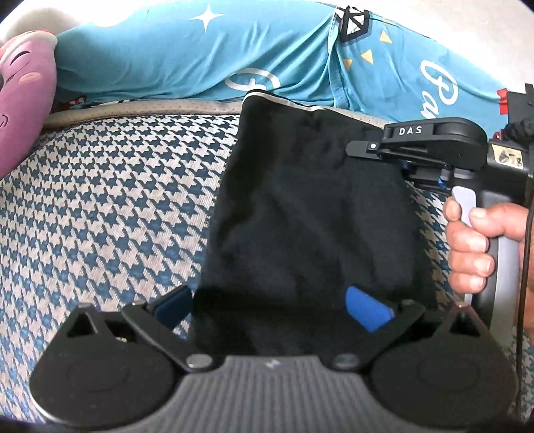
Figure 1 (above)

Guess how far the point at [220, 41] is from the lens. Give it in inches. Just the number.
10.5
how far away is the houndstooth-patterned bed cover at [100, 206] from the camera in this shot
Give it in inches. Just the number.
7.9
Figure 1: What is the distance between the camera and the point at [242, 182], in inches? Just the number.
7.4
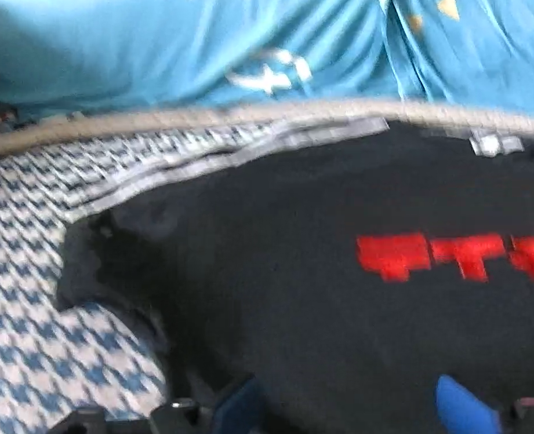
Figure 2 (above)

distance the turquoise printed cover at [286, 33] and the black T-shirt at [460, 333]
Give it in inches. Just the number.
11.3
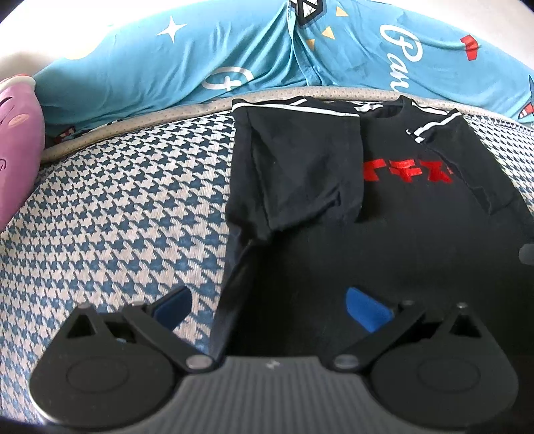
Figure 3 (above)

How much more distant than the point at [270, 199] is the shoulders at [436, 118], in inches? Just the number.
2.9
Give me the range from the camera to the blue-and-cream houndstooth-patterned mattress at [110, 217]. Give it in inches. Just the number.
8.9
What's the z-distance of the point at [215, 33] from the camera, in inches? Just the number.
10.7
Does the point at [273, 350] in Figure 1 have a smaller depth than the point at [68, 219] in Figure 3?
yes
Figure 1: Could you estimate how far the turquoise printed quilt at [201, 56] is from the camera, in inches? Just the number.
11.0
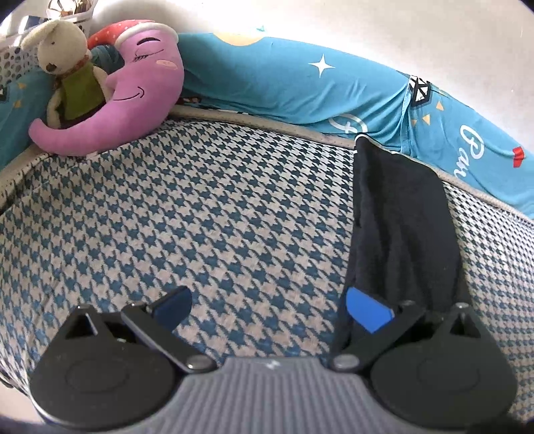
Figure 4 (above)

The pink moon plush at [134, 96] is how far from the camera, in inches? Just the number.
11.7
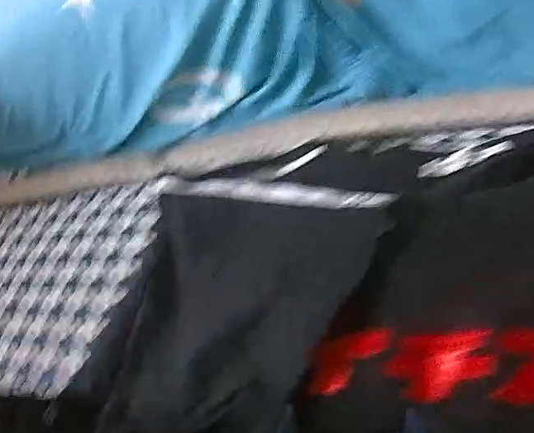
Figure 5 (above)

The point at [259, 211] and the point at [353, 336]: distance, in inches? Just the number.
3.6
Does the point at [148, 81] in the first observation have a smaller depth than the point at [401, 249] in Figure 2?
no
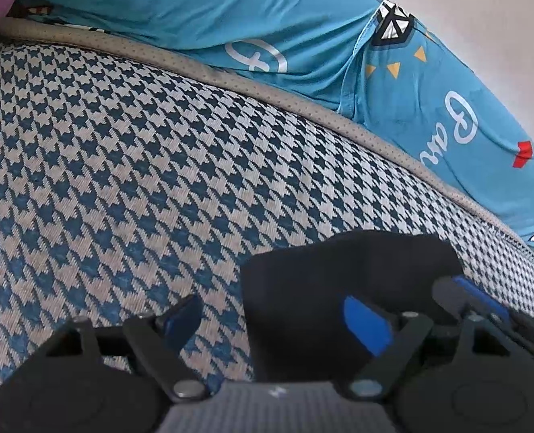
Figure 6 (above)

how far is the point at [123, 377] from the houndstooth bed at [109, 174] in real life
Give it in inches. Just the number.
7.3
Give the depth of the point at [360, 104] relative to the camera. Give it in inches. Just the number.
13.9
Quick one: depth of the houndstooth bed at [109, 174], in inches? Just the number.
8.1
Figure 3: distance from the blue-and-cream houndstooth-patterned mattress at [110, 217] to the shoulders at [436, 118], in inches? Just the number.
17.6
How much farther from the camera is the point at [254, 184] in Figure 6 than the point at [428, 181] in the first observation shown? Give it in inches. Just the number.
2.1
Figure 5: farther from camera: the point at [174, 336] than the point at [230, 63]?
no
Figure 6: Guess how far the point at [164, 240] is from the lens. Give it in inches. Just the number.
7.8
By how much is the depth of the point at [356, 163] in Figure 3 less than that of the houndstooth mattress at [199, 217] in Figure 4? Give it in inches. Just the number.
2.0
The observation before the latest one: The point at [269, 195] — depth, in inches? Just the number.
12.7
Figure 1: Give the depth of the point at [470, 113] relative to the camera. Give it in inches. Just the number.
11.4
